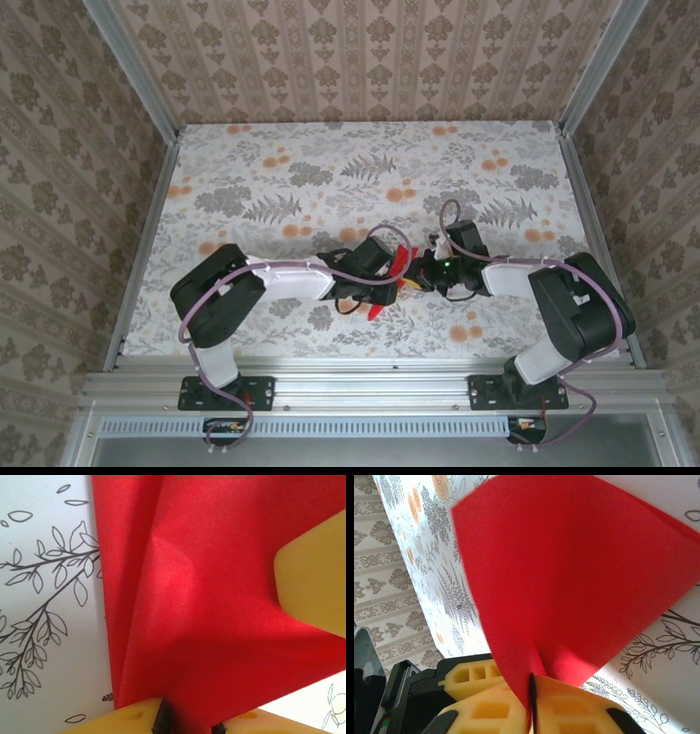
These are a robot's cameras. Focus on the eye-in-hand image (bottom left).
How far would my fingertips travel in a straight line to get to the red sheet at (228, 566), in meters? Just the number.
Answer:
0.045
